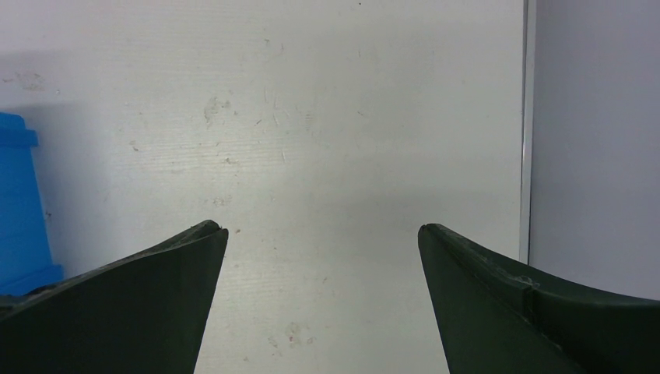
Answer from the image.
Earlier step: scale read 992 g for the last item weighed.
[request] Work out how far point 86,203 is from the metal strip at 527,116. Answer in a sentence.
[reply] Measured point to point, point 86,203 and the metal strip at 527,116 are 479 mm apart.
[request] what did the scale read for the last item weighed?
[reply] The scale read 992 g.
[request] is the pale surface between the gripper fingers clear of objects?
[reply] Yes, nothing on it there.
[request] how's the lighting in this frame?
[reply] Somewhat dim, with soft shadows.
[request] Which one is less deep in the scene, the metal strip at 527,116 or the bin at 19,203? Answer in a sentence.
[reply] From the camera's viewpoint, the closer of the metal strip at 527,116 and the bin at 19,203 is the bin.
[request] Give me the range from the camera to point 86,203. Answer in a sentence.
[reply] The distance from the camera to point 86,203 is 342 mm.
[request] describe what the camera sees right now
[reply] Two dark gripper fingers over a pale, scuffed flat surface, with part of a blue plastic object at the left edge and a grey area beyond a thin strip on the right.
